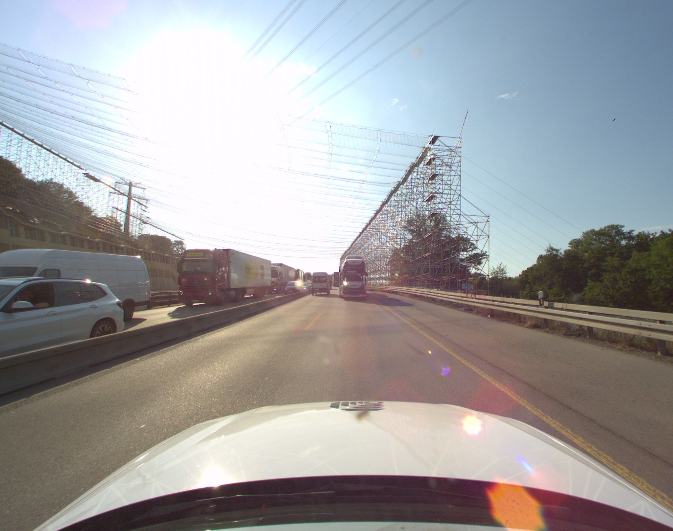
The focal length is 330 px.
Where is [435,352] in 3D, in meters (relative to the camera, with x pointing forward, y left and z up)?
(6.95, -2.18, -1.87)

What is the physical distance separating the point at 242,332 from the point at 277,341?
2266 mm

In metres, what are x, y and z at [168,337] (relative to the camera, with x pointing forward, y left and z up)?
(8.87, 4.46, -1.89)

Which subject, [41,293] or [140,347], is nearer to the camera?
[41,293]

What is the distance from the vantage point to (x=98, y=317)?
7500 millimetres

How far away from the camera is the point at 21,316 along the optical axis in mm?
5861

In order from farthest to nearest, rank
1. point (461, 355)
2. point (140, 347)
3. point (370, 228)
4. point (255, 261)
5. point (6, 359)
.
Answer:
point (370, 228)
point (255, 261)
point (140, 347)
point (461, 355)
point (6, 359)

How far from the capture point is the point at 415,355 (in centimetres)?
671

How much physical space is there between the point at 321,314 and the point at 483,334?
8.25 m

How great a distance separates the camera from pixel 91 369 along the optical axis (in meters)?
6.09

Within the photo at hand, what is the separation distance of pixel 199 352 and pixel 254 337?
2168 mm

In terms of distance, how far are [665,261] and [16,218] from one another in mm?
130834

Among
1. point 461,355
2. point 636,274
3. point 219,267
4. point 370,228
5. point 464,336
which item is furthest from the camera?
point 370,228

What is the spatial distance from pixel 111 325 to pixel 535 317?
1243cm

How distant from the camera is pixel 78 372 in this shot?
5.87m

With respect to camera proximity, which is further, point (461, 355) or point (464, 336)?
point (464, 336)

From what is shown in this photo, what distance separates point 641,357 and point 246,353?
801 cm

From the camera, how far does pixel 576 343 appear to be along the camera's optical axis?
7.62 meters

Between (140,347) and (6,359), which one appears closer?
(6,359)

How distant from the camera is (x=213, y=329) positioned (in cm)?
1125

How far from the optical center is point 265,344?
8283 mm

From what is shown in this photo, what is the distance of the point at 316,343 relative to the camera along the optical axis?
8.27 meters

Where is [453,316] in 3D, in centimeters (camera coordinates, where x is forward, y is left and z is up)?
(1405, -522, -224)
